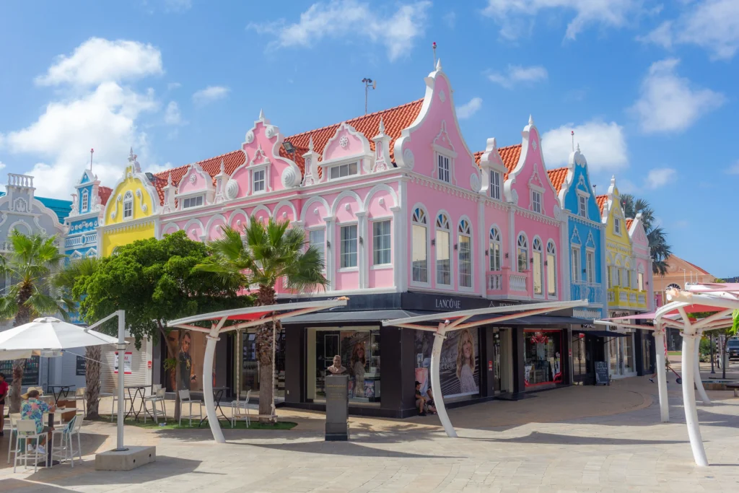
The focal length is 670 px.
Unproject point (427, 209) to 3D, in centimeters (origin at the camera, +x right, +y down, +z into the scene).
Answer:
(181, -115, 2084)

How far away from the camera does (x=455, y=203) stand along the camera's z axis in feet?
72.9

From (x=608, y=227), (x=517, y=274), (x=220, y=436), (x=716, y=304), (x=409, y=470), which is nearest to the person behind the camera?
(x=716, y=304)

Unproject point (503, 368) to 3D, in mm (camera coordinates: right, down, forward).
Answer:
(5089, 4636, 25469)

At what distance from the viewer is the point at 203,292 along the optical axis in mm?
18172

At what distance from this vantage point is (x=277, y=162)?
75.7ft

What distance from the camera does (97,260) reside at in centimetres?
2058

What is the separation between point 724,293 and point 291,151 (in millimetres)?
17332

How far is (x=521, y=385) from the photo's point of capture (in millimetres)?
25266

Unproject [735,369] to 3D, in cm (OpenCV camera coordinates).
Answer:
(2399, 805, 4397)

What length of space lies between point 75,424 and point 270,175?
12.2 meters

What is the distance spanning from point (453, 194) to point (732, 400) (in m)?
12.2

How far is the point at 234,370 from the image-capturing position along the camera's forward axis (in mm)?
24328

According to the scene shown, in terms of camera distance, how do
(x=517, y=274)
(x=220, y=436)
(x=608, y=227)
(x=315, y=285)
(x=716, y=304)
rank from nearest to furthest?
(x=716, y=304), (x=220, y=436), (x=315, y=285), (x=517, y=274), (x=608, y=227)

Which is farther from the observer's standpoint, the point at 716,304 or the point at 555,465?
the point at 555,465

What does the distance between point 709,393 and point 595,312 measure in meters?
7.18

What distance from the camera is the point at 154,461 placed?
12586mm

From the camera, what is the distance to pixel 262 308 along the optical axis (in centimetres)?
1363

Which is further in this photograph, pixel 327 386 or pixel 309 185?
pixel 309 185

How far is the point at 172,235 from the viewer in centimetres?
1869

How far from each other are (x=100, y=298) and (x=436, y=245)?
391 inches

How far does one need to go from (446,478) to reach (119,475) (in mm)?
5502
